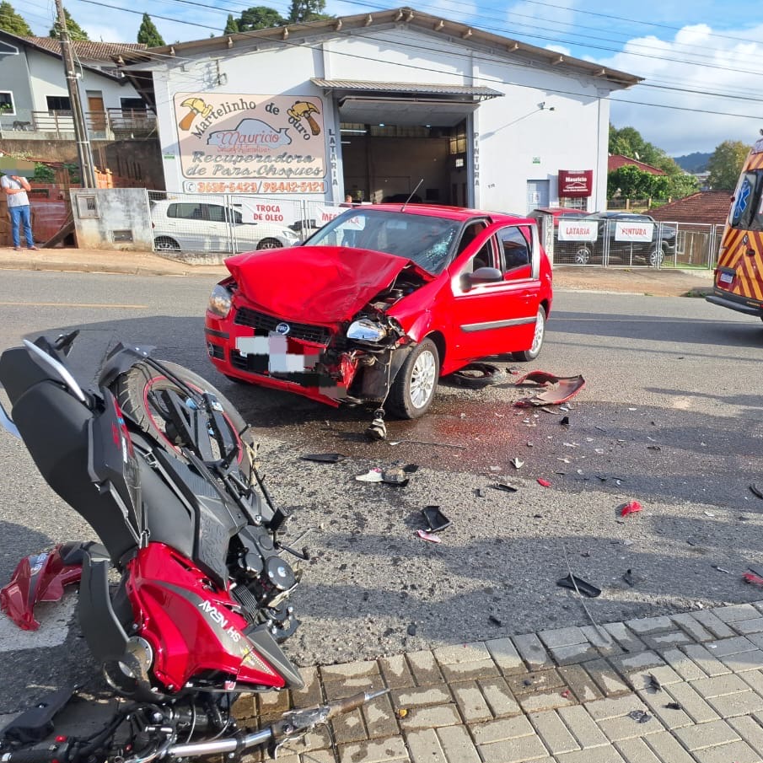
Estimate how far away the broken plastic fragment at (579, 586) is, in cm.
396.3
